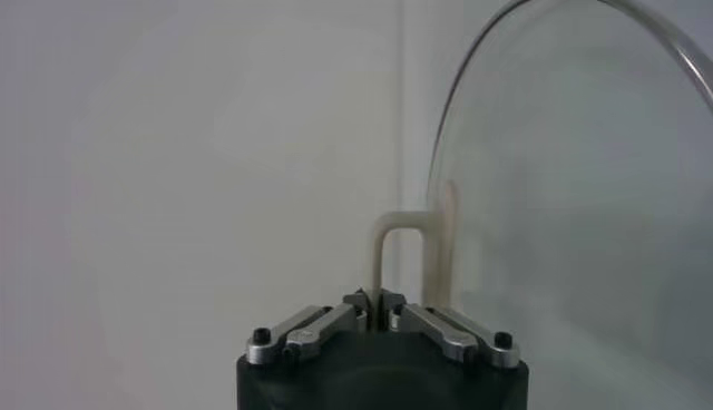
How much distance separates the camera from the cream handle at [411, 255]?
20.0 inches.

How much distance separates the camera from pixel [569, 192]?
7.8 inches.

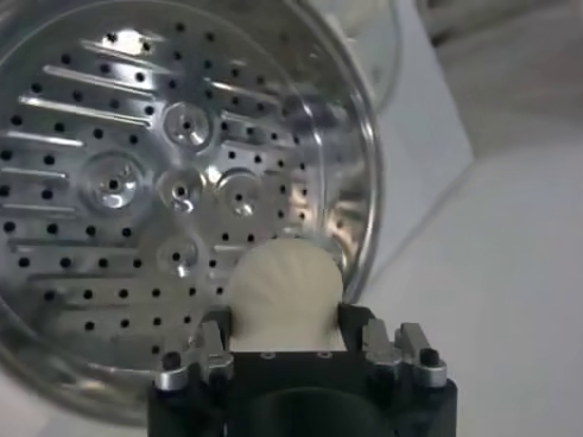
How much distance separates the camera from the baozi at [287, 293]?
8.8 inches.

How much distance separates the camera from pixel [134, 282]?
11.4 inches.

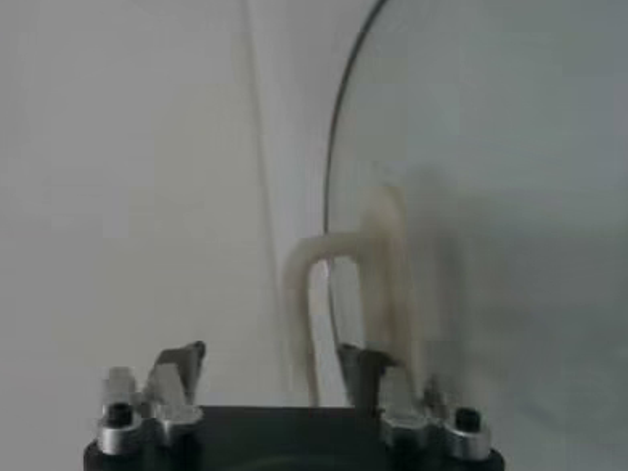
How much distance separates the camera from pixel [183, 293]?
20.3 inches.

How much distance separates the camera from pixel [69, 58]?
18.6 inches.

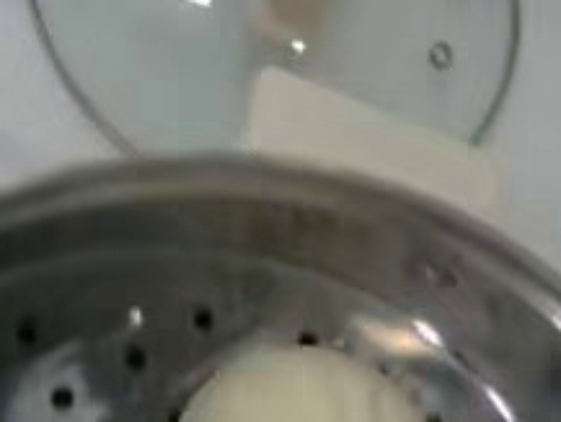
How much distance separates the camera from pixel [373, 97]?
18.7 inches.

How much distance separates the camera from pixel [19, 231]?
9.9 inches.

